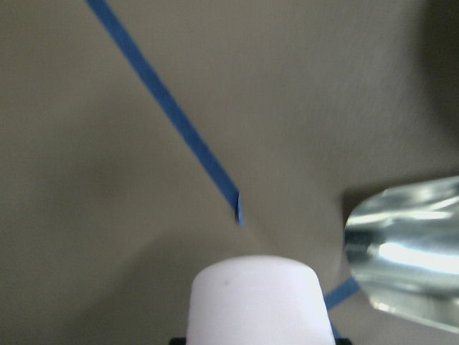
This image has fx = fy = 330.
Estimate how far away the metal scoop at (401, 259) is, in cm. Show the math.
Physical size: about 8.4 cm
Endpoints: (401, 185), (401, 315)
Size in pixels = 315 - 185 = 130 px
Distance from the camera = focal length * physical size / size in pixels = 330 * 8.4 / 130 = 21.3 cm
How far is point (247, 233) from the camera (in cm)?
20.8
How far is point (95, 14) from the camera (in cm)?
19.1
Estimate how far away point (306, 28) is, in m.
0.190
